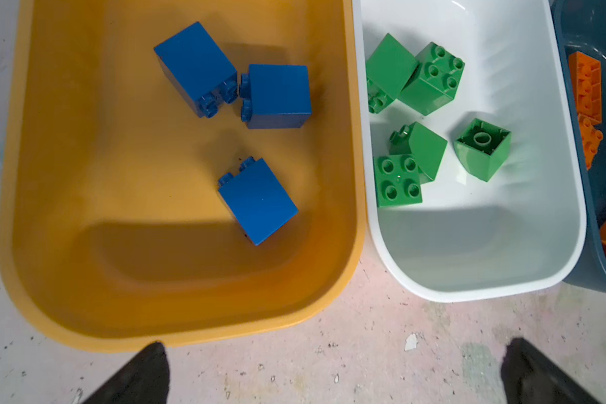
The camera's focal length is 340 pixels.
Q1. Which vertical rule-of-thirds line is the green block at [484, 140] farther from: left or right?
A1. Left.

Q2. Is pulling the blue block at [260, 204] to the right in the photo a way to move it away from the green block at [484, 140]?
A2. No.

